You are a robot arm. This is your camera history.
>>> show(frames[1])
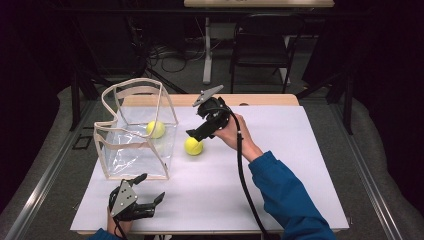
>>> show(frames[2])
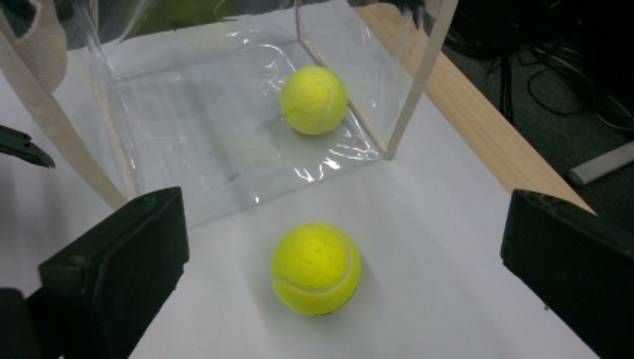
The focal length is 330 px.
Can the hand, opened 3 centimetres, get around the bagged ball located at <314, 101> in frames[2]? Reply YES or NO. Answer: NO
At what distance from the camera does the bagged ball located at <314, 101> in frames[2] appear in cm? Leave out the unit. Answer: 29.4
